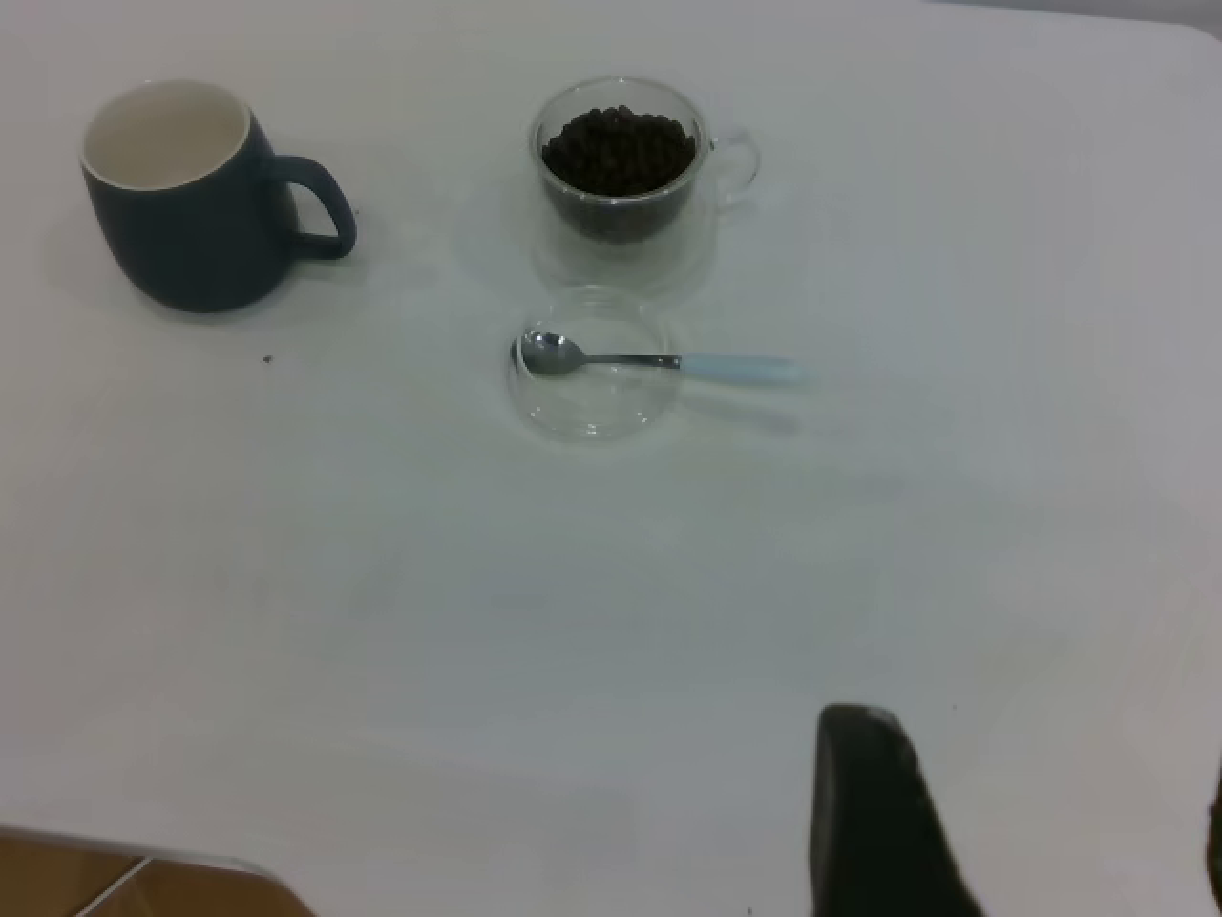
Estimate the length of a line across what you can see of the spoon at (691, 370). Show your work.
True size ≈ 13.7 cm
Edges: (516, 350), (797, 382)
Size in the image = √((797 − 516)² + (382 − 350)²) = 283 px
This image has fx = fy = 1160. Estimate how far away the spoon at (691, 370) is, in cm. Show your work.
Distance = focal length × true size ÷ size in the image = 1160 × 13.7 ÷ 283 = 56.2 cm
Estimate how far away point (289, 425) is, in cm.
54.9
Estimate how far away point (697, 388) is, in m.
0.558
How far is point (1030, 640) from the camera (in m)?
0.490
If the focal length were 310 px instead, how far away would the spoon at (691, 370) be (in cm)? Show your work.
Distance = focal length × true size ÷ size in the image = 310 × 13.7 ÷ 283 = 15.0 cm
